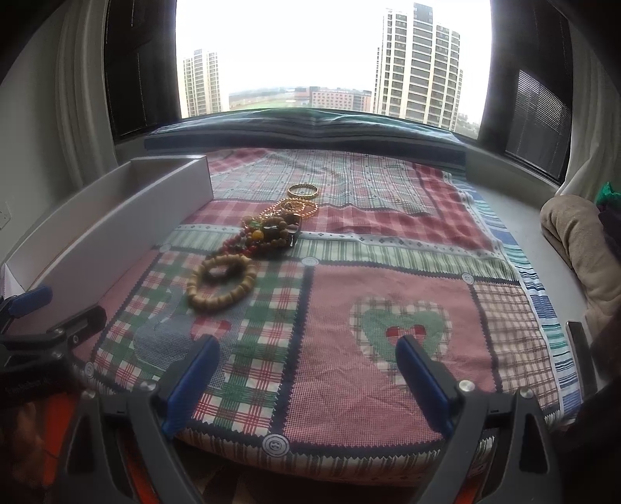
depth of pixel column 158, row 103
69.8 cm.
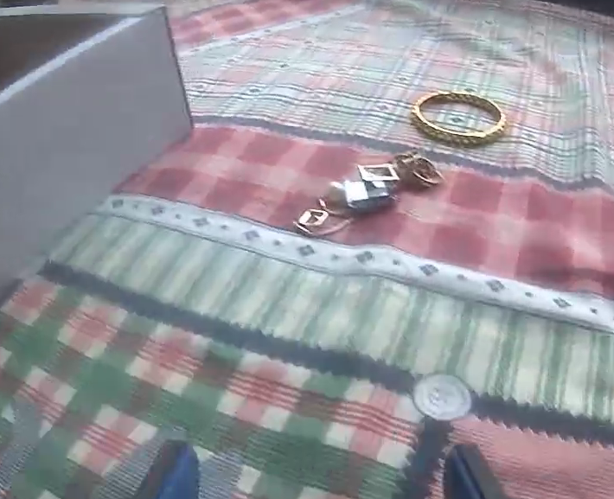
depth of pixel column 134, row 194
32.1 cm.
